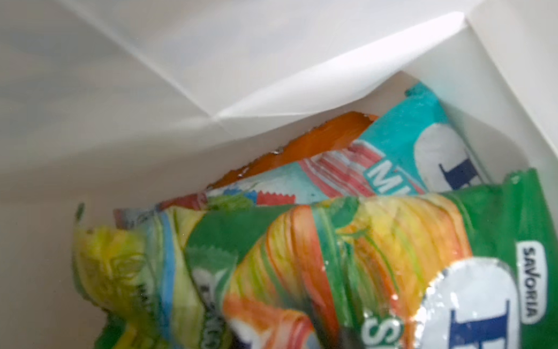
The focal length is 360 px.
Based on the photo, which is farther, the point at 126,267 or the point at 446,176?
the point at 446,176

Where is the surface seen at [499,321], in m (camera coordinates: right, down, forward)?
(0.058, 0.035, 0.094)

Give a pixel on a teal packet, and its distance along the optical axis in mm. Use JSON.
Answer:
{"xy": [409, 136], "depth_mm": 119}

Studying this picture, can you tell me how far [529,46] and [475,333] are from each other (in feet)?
0.22

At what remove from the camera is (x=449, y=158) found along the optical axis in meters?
0.12

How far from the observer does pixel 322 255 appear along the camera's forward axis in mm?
88

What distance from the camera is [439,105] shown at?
0.12 meters

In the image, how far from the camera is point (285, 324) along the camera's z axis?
0.270 feet

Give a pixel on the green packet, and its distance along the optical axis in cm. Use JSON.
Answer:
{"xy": [482, 247], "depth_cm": 9.6}

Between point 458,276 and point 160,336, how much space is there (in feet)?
0.25

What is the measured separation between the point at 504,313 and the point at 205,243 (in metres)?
0.08

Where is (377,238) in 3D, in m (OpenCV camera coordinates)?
(0.025, 0.015, 0.092)

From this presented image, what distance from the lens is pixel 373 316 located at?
0.286 feet

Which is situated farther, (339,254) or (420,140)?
(420,140)

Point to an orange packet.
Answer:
[321,141]

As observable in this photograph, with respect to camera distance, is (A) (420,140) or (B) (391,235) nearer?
(B) (391,235)

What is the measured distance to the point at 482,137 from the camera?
0.11 metres

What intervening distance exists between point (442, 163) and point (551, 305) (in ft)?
0.15

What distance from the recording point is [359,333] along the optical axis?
8.7cm

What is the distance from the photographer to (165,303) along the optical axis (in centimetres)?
8.9
